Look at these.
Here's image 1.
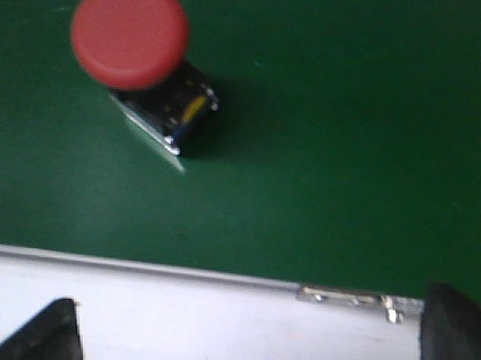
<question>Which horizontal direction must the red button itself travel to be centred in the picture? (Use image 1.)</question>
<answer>right</answer>
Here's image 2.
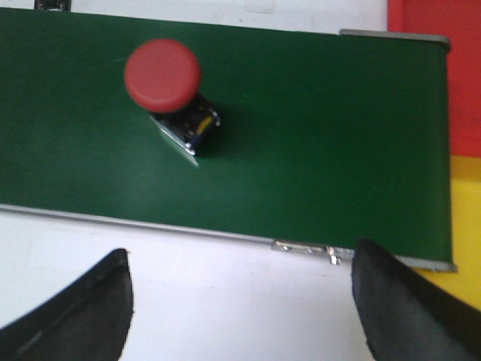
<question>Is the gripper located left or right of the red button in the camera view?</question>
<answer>right</answer>
